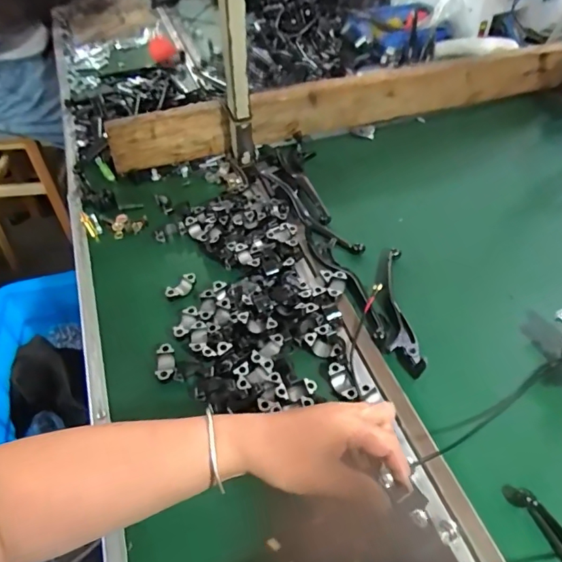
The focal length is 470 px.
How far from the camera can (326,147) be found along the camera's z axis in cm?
81.0

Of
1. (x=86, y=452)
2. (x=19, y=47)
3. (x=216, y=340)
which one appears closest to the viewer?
(x=86, y=452)

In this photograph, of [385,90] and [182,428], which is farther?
[385,90]

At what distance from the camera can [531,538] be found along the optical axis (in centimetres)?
39.8

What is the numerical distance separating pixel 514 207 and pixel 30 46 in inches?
49.04

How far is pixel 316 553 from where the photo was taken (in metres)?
0.38

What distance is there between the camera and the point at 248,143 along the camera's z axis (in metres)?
0.74

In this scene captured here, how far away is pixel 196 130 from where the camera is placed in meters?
0.74

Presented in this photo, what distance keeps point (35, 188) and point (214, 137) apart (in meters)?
0.98

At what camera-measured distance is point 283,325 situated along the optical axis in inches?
21.06

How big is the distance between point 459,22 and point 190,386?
1.04 metres

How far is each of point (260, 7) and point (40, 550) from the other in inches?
51.47

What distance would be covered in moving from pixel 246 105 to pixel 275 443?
20.07 inches

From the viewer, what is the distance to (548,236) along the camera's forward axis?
0.66 meters

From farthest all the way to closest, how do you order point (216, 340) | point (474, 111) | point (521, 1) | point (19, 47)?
point (19, 47), point (521, 1), point (474, 111), point (216, 340)

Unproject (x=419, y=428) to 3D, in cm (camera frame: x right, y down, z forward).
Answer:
(13.5, 14.4, 45.7)

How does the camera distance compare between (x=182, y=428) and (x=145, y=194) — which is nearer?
(x=182, y=428)

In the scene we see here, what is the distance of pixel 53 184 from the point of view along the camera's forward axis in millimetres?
1507

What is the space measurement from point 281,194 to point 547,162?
0.46 m

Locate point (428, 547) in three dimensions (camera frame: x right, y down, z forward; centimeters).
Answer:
(11.5, 20.8, 36.7)

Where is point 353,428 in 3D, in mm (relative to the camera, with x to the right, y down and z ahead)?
(53, 107, 341)

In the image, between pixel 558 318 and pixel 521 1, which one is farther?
pixel 521 1

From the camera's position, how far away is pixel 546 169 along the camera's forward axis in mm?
775
